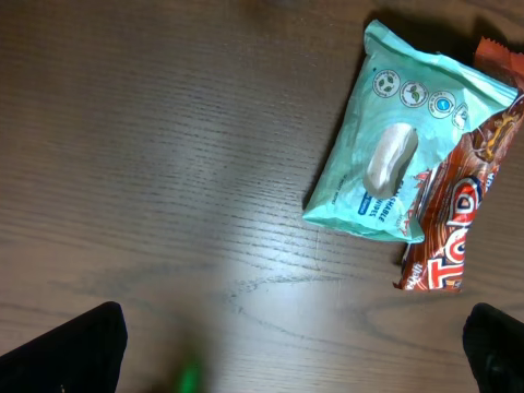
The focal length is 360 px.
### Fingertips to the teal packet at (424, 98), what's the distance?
136 mm

